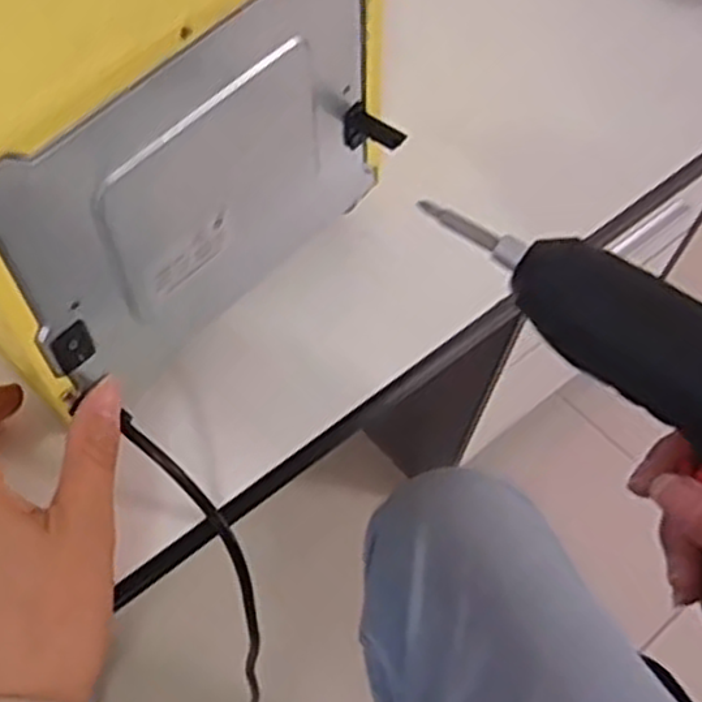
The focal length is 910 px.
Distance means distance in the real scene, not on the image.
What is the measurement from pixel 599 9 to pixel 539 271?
31.8cm

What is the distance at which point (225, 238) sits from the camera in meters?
0.362

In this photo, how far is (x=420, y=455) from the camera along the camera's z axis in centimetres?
126.1

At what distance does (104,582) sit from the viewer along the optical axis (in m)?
0.317

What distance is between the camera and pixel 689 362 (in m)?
0.334

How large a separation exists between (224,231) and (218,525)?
0.123 metres

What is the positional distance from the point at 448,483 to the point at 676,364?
380 mm

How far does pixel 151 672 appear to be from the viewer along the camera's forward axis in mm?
1012

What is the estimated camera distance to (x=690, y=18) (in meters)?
0.597

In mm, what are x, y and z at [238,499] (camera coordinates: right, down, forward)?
(-49, 63, 386)

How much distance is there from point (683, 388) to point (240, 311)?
7.64 inches

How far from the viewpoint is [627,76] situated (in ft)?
1.964

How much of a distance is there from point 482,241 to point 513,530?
0.350 metres

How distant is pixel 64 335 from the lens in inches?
12.71

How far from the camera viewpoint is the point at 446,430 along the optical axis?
123.8 cm

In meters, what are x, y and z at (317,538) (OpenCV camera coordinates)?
(-0.045, 0.221, 1.097)

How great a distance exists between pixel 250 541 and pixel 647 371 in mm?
783

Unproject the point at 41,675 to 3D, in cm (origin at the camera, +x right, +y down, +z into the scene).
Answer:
(-10.2, 10.6, 29.1)
